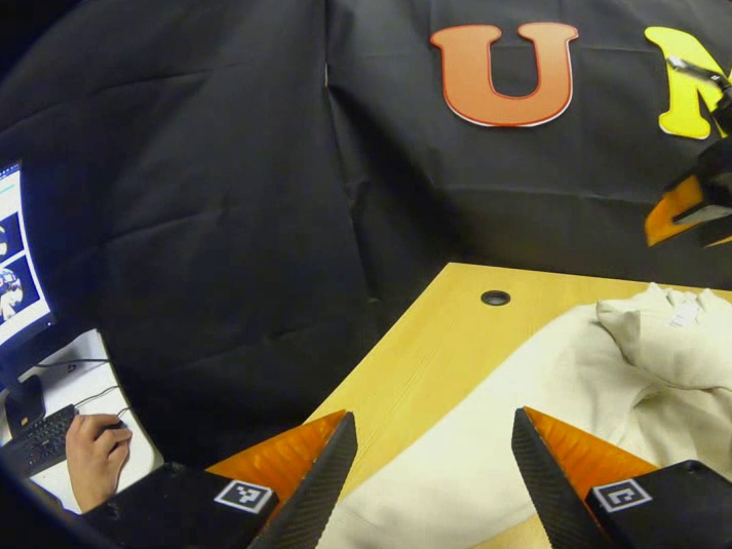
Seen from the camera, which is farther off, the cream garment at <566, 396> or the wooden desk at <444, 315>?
the wooden desk
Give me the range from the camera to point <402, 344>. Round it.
47 cm
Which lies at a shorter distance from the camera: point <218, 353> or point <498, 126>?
point <498, 126>
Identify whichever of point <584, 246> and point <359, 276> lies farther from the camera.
point <359, 276>
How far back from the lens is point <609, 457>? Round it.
7 cm
